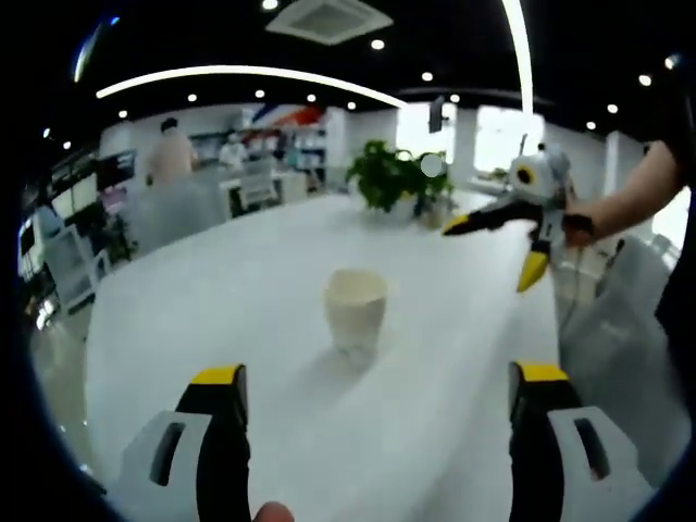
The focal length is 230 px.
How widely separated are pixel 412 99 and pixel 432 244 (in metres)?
5.668

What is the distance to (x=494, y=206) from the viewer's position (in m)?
0.298

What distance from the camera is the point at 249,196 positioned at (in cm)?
241.8

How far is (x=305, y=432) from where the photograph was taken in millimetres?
198

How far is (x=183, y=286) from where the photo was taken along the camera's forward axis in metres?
0.422

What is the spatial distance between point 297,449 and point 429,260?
503 mm

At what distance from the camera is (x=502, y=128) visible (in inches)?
150.15

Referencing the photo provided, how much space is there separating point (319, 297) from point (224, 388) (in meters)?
0.358

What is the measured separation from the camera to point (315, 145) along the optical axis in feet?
16.965

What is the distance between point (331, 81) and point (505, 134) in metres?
3.760

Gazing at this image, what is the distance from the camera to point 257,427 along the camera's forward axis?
0.626 ft

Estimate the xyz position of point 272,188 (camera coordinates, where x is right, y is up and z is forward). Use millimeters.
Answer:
(-1267, 1004, 2623)

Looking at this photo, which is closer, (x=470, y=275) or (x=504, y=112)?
(x=470, y=275)

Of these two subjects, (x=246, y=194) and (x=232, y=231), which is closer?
(x=232, y=231)

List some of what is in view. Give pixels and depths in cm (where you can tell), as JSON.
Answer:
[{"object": "person", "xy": [172, 152]}, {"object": "single white paper cup", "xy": [355, 310], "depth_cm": 23.6}, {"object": "potted plant", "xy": [389, 179], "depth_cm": 72.6}, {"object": "broad white worktop", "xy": [218, 315], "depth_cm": 35.3}]

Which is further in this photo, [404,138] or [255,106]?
[404,138]

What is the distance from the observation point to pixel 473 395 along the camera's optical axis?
241 millimetres

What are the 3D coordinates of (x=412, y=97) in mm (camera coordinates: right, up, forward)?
(977, 4142, 4455)
